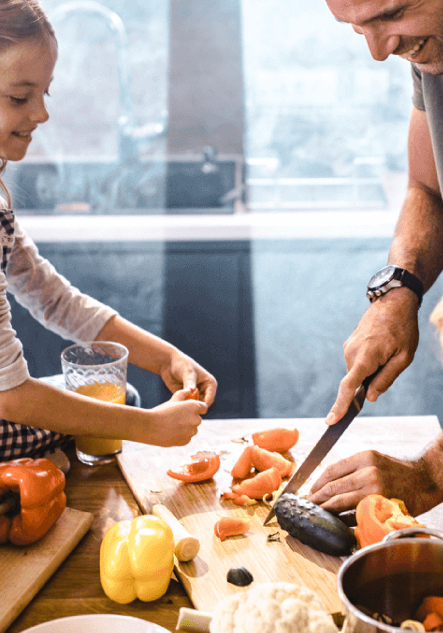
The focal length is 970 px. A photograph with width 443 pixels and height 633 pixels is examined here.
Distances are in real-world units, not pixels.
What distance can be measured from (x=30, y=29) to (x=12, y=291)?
1.41 ft

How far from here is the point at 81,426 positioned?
4.41 feet

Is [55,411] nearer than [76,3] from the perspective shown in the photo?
Yes

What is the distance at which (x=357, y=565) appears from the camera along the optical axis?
957mm

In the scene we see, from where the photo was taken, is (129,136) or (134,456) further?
(129,136)

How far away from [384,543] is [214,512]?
1.13 feet

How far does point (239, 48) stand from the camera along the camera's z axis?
3.24 m

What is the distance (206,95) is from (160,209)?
42cm

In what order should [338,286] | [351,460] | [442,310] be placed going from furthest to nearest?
[338,286]
[351,460]
[442,310]

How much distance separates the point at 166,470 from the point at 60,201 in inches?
82.1

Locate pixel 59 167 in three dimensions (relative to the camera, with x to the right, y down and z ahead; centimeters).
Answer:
(-55, -51, 335)

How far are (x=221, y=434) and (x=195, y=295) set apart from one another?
1.39 m

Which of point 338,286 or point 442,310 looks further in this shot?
point 338,286

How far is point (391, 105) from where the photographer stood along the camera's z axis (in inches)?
128

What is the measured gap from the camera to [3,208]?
153 centimetres

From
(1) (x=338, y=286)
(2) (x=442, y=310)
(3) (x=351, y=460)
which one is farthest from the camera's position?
(1) (x=338, y=286)

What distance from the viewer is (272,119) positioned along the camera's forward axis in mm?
3304

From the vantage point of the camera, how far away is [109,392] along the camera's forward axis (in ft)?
4.83

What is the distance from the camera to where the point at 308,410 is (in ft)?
9.84

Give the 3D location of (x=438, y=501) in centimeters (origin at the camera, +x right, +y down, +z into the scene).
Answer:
(28, 24, 123)

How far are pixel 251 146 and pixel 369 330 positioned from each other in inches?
76.9

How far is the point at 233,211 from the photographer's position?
10.5 ft

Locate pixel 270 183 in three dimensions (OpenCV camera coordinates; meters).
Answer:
(0.17, -0.46, 3.34)
